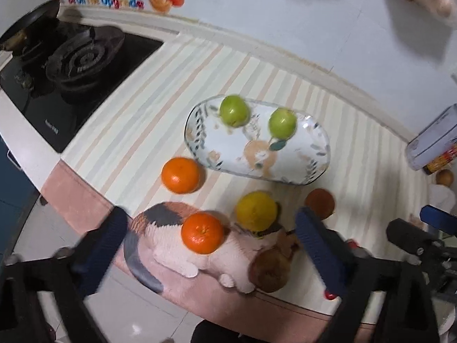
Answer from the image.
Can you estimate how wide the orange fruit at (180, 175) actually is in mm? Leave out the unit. 61
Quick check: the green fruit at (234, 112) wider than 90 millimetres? no
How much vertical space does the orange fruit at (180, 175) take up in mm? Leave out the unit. 47
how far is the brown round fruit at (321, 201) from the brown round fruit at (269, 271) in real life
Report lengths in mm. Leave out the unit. 138
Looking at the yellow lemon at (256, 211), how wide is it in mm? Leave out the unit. 61
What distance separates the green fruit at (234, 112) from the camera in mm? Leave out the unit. 365
